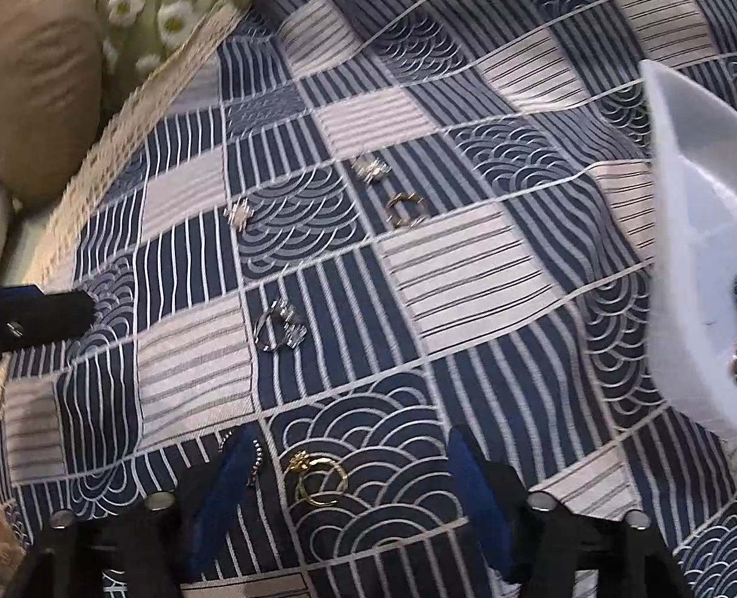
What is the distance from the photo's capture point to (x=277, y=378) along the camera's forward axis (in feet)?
0.53

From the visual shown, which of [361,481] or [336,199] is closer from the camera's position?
[361,481]

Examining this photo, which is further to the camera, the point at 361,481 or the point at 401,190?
the point at 401,190

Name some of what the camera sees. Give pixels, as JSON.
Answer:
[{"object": "gold ring", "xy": [322, 477]}, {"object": "bronze ring", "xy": [404, 210]}, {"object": "white tray", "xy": [702, 228]}, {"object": "short bead chain", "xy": [256, 465]}, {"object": "silver ring", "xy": [281, 328]}]

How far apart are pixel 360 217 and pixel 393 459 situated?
0.423 feet

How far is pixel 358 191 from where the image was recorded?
0.21m

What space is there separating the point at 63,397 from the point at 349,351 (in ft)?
0.63

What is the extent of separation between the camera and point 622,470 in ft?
0.40

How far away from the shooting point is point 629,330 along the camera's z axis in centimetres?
15.1

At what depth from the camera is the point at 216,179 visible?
235 millimetres

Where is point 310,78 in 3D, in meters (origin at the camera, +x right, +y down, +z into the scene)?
(-0.051, -0.211, 0.295)

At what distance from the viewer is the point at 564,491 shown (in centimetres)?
12.2

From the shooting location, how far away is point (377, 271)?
0.18 meters

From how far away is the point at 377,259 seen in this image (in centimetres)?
18.6

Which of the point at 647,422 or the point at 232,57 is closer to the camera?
the point at 647,422

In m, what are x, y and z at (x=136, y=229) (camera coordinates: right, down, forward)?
(-0.171, -0.056, 0.226)

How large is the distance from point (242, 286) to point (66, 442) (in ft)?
0.52

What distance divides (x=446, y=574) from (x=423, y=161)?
0.22 meters
